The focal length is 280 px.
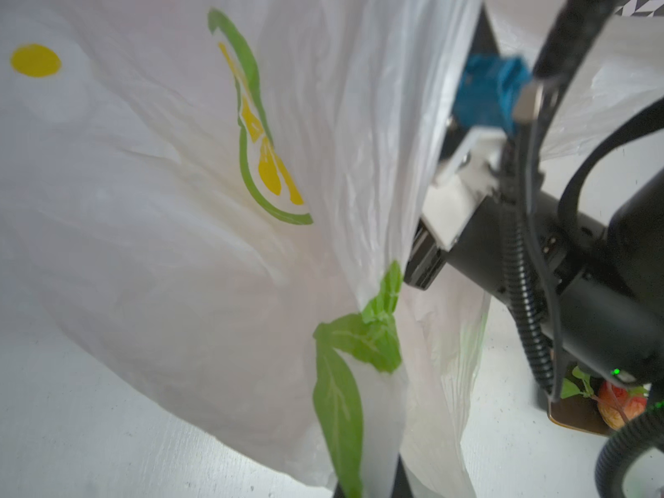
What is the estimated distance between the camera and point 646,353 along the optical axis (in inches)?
4.14

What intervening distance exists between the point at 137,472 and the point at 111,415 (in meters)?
0.04

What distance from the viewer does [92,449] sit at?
178 millimetres

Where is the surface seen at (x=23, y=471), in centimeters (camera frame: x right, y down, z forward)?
(-17.8, 12.0, 16.7)

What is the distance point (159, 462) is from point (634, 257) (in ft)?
0.90

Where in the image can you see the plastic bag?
(152, 216)

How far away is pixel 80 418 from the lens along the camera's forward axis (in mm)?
179

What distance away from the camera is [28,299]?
17.5 cm

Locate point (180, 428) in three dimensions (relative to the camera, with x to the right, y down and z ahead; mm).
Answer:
(-104, 117, 195)

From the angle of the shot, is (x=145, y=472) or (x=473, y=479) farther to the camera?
(x=473, y=479)

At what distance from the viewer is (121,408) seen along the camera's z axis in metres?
0.19

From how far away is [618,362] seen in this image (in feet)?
0.37

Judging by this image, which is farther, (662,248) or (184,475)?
(184,475)

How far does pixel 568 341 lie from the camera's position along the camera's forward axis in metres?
0.12

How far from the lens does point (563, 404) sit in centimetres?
30.5

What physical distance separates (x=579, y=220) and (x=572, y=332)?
0.05 meters

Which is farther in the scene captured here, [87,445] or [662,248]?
[87,445]

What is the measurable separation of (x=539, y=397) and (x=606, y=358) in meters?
0.28
